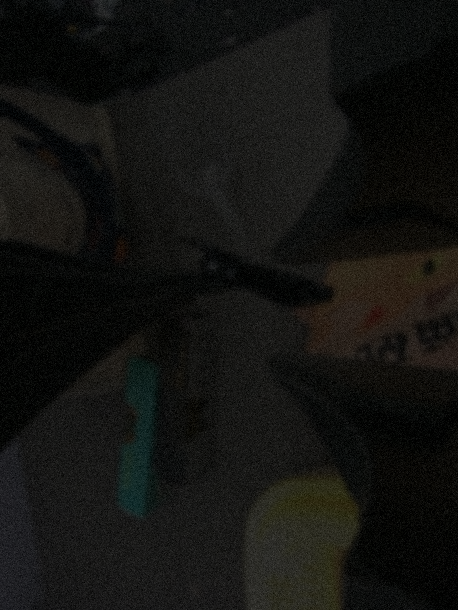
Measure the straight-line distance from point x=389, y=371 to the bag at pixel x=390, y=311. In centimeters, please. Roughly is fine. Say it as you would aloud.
Thirteen centimetres
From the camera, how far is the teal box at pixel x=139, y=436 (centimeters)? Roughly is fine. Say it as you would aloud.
Forty-four centimetres
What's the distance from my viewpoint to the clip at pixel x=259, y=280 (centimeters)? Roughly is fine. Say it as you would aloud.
Fifteen centimetres
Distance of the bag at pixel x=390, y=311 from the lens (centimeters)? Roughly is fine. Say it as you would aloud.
Twenty-three centimetres
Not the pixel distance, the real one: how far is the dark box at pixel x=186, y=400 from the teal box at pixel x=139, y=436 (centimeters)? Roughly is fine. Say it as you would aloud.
Eight centimetres
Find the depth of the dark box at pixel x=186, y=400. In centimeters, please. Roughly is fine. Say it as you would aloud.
Forty-one centimetres
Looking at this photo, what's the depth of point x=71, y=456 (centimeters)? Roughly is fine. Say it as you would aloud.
Fifty-six centimetres
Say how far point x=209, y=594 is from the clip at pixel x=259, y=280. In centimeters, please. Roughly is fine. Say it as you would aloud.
Forty-nine centimetres
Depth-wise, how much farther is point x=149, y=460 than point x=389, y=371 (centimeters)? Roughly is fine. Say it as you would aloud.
Thirty-three centimetres
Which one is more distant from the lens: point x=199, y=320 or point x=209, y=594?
Point x=209, y=594
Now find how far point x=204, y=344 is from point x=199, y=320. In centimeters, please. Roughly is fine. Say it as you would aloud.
Three centimetres
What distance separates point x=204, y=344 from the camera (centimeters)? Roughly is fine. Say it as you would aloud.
Forty-two centimetres
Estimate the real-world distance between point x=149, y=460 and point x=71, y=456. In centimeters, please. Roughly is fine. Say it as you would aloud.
Nineteen centimetres
